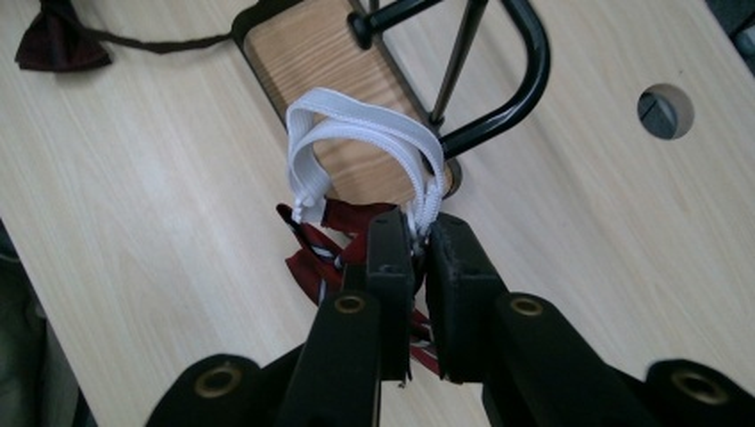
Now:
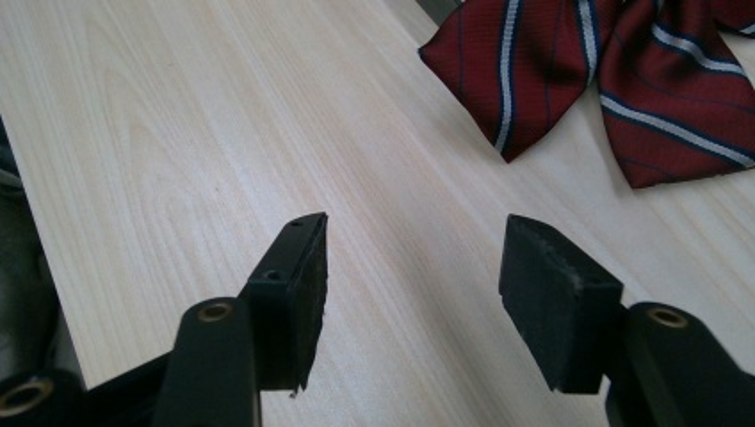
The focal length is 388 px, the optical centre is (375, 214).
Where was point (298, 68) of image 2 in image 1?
[241, 228]
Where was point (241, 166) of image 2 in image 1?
[202, 293]
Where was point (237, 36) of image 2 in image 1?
[199, 197]
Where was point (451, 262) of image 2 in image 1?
hidden
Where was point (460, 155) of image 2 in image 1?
hidden
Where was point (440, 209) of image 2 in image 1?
hidden
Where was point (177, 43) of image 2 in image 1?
[153, 194]
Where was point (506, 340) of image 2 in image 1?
hidden
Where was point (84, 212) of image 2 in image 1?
[88, 314]
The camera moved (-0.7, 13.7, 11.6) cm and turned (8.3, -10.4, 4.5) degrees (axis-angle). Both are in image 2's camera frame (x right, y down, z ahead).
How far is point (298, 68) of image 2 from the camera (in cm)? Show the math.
Same point in image 1: (241, 228)
Lens distortion: small
With the camera's turn undone = (241, 228) rotated by (-8.3, 10.4, -4.5) degrees = (318, 291)
Shift in y = 291 − 68 = 223 px
Pixels from centre = 291 − 214 = 77 px
Depth = (focal length × move down − pixels from centre × move ahead) ÷ shift = (388 × 13.7 − 77 × 11.6) ÷ 223 = (5315.6 − 893.2) ÷ 223 = 4422.4 ÷ 223 = 19.8 cm
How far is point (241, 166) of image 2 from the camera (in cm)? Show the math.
Same point in image 1: (202, 293)
Lens distortion: small
With the camera's turn undone = (202, 293) rotated by (-8.3, 10.4, -4.5) degrees = (284, 358)
Shift in y = 358 − 166 = 192 px
Pixels from centre = 358 − 214 = 144 px
Depth = (focal length × move down − pixels from centre × move ahead) ÷ shift = (388 × 13.7 − 144 × 11.6) ÷ 192 = (5315.6 − 1670.4) ÷ 192 = 3645.2 ÷ 192 = 19.0 cm
